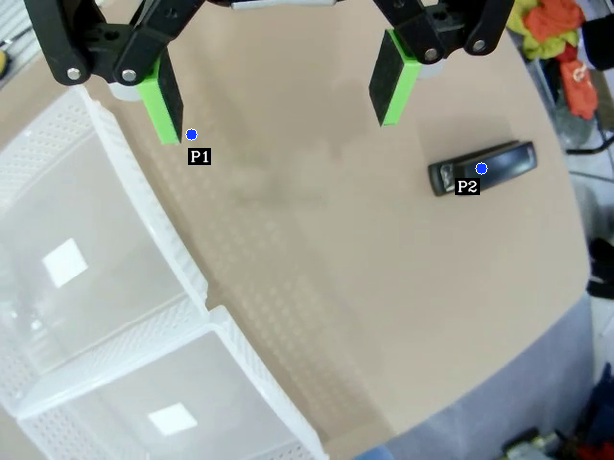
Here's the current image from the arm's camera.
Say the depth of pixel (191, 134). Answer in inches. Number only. 11.8
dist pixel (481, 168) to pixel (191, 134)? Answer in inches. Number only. 10.4
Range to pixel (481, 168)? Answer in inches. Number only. 11.0
